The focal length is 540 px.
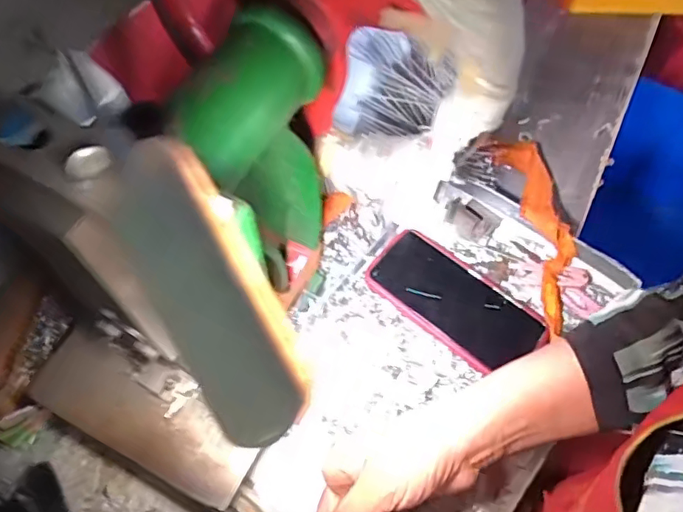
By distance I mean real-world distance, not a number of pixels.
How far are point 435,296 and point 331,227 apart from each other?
0.422 ft

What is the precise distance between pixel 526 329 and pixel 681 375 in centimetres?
14.8

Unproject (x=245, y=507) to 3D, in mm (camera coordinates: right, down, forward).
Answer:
(-68, 180, 387)

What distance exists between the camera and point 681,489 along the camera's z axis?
0.790ft

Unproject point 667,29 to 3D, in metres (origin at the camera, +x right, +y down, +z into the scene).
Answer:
(0.544, -0.378, 0.902)

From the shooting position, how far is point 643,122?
93.4cm

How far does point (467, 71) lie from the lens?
0.29m

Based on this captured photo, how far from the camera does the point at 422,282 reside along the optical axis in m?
0.49

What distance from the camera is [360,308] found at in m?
0.47

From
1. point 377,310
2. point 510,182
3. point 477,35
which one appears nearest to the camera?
point 477,35

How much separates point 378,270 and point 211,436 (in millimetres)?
198

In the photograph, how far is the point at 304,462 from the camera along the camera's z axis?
428mm

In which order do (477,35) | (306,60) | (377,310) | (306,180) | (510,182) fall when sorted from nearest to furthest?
1. (477,35)
2. (306,60)
3. (306,180)
4. (377,310)
5. (510,182)

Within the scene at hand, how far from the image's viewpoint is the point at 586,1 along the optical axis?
2.178 feet

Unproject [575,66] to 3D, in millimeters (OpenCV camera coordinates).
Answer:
(284, -229, 656)

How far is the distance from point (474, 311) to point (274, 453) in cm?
21.1

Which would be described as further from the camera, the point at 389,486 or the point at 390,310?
the point at 390,310

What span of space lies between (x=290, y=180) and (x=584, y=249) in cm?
27.8

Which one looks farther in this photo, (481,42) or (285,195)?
(285,195)

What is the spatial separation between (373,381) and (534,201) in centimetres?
22.6

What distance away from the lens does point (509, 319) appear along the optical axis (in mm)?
481

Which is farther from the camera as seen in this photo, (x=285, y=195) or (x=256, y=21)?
(x=285, y=195)

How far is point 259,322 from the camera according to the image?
0.14 m
